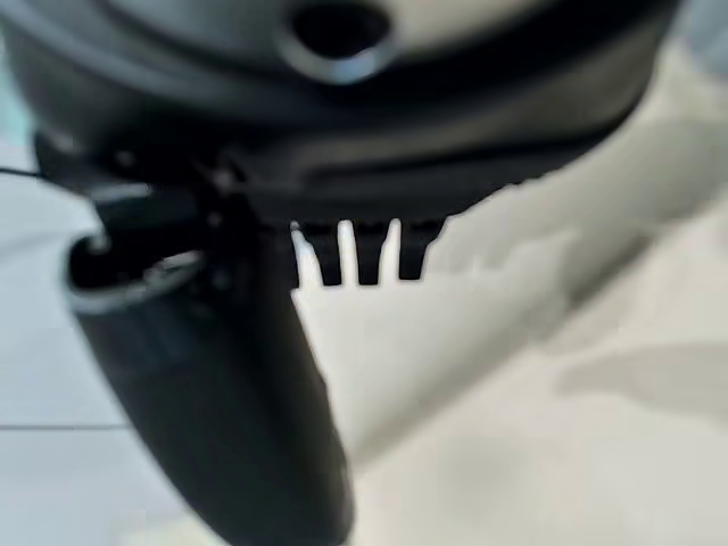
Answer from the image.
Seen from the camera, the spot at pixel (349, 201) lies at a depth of 7 centimeters.
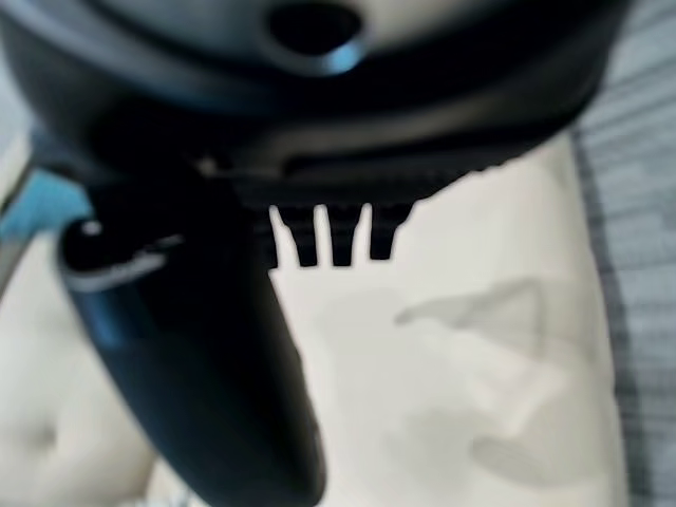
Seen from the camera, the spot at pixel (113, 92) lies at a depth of 5 centimeters.
